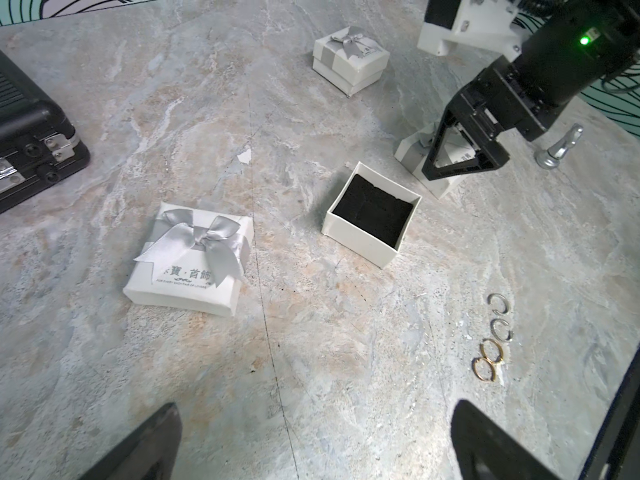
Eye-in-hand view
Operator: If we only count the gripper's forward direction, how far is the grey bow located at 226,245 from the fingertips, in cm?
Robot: It's 12.9 centimetres.
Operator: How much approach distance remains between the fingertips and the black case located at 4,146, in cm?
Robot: Approximately 15.8 centimetres.
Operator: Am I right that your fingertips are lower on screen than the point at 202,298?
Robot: Yes.
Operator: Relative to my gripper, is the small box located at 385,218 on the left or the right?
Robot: Right!
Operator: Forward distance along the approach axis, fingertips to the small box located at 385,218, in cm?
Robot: Estimated 19.9 centimetres.
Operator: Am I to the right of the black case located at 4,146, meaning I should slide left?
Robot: yes
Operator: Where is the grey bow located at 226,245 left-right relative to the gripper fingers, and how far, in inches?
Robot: About 2.7 inches left.
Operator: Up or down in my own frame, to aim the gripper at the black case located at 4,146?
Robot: It's up.
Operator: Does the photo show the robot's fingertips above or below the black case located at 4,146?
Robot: In the photo, the robot's fingertips are below the black case located at 4,146.
